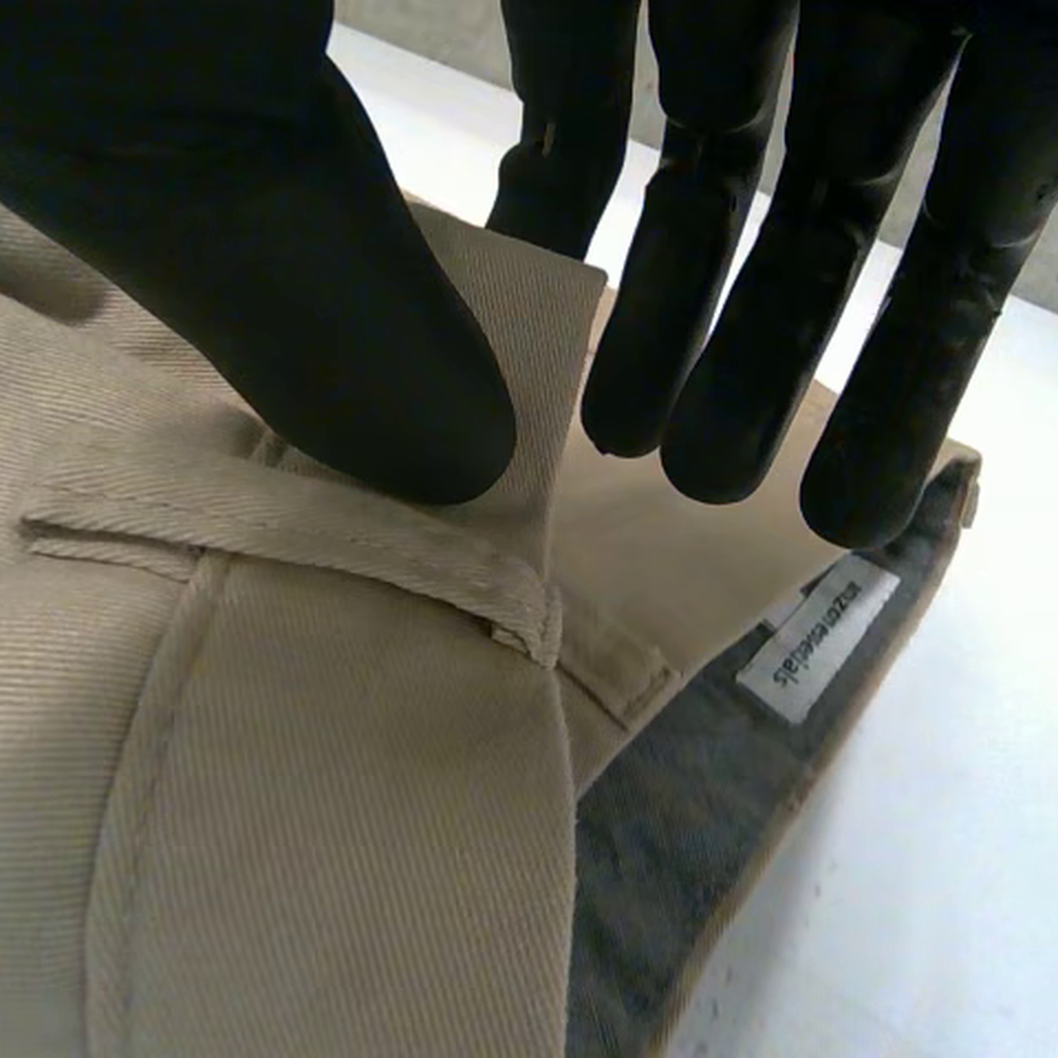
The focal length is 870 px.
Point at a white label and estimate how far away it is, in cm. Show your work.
Location: (816, 640)
Opposite edges: (794, 613), (849, 654)
Size in the image = sqrt((849 - 794)^2 + (654 - 613)^2) = 69 px
Actual size: about 1.7 cm
Depth = focal length * actual size / size in the image = 870 * 1.7 / 69 = 21.4 cm
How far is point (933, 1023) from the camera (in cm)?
14.6
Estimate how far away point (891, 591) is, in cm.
24.1
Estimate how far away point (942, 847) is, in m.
0.177
